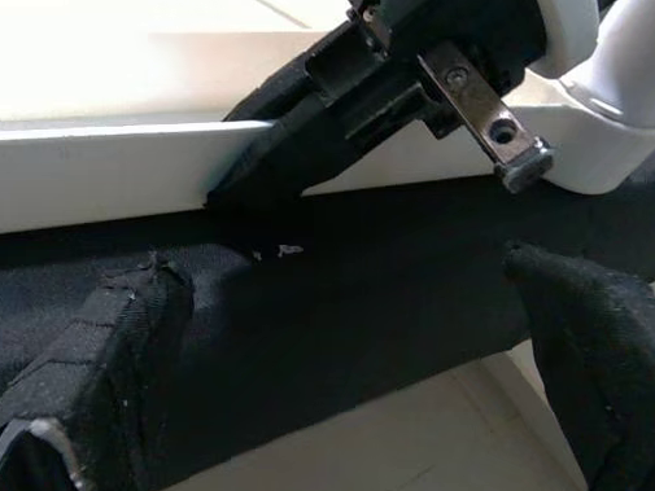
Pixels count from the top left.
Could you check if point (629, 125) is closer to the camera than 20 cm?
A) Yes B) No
B
